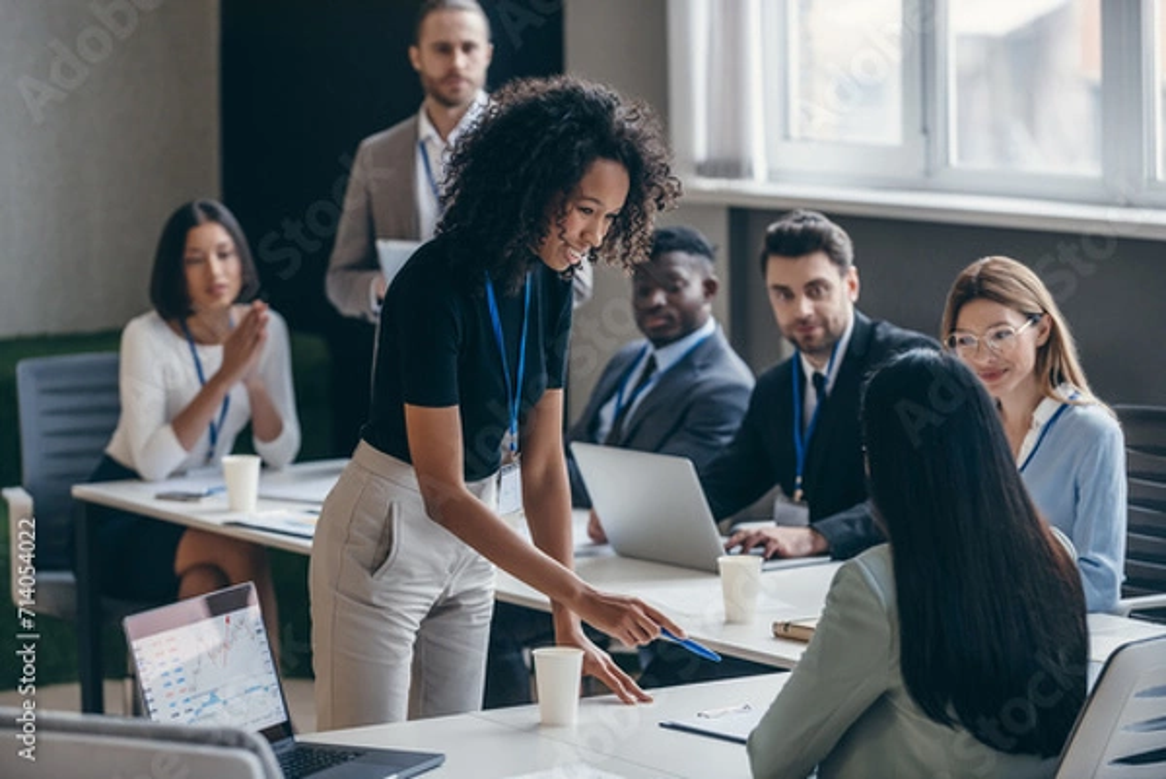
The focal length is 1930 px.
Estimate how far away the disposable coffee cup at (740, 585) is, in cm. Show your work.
Endpoints: (740, 554), (740, 624)
Actual span ≈ 11.8 cm
Span in the image = 624 - 554 = 70 px
Depth = focal length * actual span / span in the image = 1930 * 11.8 / 70 = 325.3 cm
